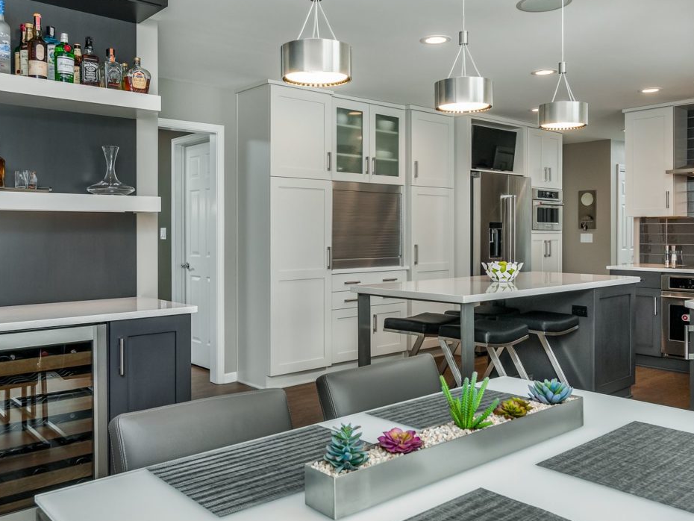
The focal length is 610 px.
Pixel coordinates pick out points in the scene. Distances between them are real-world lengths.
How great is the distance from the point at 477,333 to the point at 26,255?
245cm

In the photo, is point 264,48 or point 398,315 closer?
point 264,48

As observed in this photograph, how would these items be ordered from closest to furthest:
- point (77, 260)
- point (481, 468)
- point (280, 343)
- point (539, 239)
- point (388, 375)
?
point (481, 468) < point (388, 375) < point (77, 260) < point (280, 343) < point (539, 239)

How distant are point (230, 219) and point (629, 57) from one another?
3310 millimetres

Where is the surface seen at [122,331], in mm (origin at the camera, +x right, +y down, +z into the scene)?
(-983, 309, 2678)

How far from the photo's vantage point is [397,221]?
5.81m

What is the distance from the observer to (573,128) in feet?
10.1

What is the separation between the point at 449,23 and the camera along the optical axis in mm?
3620

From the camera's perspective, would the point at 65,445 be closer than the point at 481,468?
No

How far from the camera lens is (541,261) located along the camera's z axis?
6.84 meters

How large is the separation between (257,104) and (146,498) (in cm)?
423

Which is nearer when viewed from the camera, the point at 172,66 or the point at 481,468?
the point at 481,468

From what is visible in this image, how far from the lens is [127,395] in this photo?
2.71 m

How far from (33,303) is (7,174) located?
2.12ft

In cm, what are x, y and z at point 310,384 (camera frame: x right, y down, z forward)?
(-30, 103, 503)

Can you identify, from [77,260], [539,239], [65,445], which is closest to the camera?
[65,445]

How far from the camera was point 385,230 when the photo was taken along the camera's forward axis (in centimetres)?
570

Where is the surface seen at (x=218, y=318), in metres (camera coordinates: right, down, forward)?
(-1.09, 0.49, 5.18)

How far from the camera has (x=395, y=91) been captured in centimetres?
527

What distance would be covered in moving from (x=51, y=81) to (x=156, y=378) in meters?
1.46

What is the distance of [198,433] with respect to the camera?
56.2 inches

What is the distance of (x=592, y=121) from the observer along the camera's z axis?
6.65 meters

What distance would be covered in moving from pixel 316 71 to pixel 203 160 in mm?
3916
